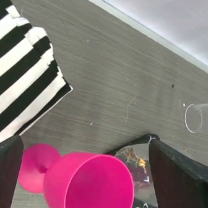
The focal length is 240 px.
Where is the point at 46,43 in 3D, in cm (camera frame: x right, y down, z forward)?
(-8.8, -9.2, 36.8)

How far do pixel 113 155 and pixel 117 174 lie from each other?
0.163 m

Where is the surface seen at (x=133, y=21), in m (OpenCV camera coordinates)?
(0.058, -0.165, 0.497)

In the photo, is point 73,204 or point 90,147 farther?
point 90,147

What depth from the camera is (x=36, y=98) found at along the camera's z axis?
0.350 meters

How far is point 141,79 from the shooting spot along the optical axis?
0.499 m

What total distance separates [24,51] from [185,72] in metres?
0.389

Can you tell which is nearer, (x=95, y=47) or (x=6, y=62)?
(x=6, y=62)

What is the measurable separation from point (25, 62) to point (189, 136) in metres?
0.418

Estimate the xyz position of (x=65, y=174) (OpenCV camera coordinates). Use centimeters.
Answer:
(-3.6, 6.6, 22.3)

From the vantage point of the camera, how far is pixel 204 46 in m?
0.573

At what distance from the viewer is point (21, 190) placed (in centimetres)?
34.3

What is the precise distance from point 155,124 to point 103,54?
0.185m

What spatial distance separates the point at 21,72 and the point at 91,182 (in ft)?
0.596

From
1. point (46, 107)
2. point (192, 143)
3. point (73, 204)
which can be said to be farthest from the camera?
point (192, 143)

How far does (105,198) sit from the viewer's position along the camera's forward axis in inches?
10.79

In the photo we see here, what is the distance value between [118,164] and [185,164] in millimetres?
158

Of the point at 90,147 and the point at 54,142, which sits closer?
the point at 54,142

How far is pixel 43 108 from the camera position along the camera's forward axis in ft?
1.174

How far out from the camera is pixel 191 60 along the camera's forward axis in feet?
1.979

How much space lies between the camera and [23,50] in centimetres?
34.7

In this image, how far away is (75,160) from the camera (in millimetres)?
228

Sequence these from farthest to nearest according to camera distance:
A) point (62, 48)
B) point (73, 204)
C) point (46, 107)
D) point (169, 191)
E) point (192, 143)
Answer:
point (192, 143) > point (62, 48) > point (46, 107) > point (73, 204) > point (169, 191)
